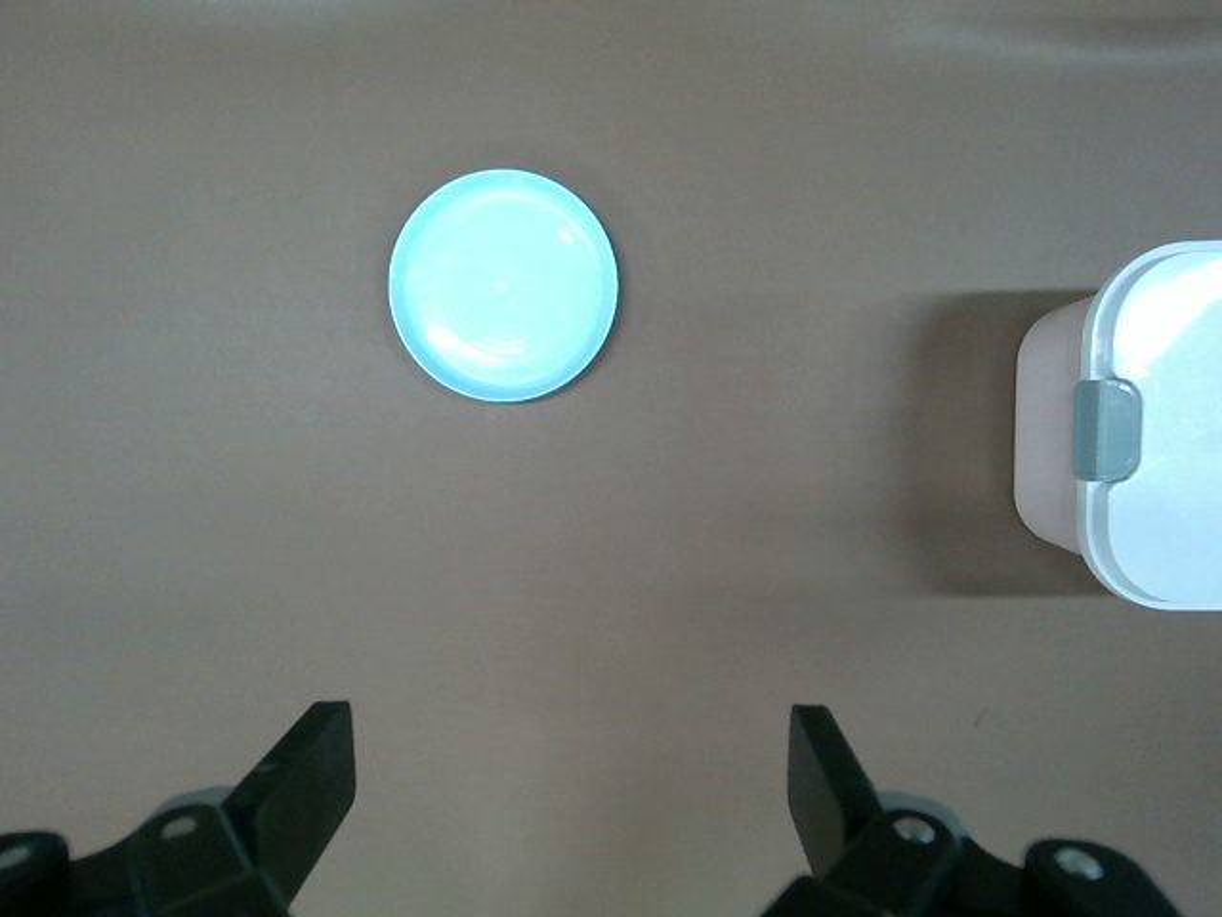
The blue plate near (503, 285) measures 0.187 metres across.
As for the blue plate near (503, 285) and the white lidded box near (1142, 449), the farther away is the blue plate.
